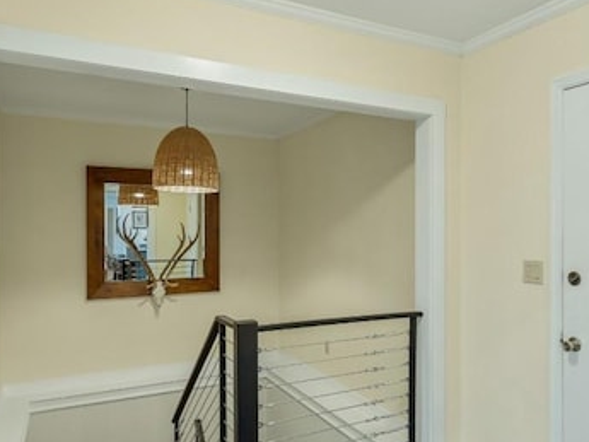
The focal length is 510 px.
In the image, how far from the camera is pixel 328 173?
4.32 m

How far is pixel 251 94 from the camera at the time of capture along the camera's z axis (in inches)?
93.3

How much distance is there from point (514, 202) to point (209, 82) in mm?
1556

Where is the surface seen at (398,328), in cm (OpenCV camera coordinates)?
(73, 74, 343)

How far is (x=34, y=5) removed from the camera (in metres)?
1.97

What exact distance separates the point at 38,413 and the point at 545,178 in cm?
416

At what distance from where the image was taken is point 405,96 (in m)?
2.64

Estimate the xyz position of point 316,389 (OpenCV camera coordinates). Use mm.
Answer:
(192, 1383, 4102)

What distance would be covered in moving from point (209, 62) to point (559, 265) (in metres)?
1.78

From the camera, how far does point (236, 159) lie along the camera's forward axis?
511cm

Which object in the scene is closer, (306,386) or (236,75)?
(236,75)

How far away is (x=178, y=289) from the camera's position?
4796mm

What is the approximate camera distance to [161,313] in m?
4.75

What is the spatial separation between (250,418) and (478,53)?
2.21 metres

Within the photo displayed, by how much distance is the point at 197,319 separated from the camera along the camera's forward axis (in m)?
4.87

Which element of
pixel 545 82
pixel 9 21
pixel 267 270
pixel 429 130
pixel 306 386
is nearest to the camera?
pixel 9 21

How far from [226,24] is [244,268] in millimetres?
3172

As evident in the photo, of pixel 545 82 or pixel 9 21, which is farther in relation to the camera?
pixel 545 82

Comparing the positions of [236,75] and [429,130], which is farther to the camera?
[429,130]

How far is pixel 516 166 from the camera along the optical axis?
8.02ft

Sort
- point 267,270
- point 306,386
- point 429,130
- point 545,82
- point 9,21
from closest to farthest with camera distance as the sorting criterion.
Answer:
point 9,21, point 545,82, point 429,130, point 306,386, point 267,270

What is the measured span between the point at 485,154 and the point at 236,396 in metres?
1.76

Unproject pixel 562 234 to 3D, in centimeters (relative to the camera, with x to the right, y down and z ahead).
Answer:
(121, 6, 220)
